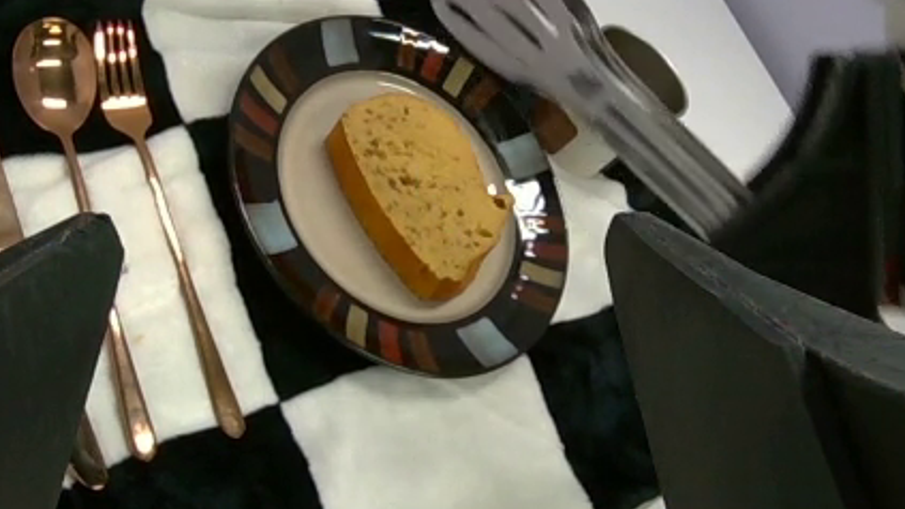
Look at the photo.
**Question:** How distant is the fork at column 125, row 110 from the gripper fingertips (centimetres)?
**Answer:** 29.7 centimetres

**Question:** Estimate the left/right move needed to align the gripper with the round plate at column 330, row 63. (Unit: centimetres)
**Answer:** left: 2.9 centimetres

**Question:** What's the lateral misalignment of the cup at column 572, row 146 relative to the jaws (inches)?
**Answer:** right: 5.1 inches

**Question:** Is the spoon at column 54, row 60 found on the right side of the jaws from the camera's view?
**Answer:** no

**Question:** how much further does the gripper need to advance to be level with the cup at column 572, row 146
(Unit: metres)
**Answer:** 0.268 metres

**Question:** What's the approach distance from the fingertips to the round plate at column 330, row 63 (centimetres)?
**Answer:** 26.3 centimetres

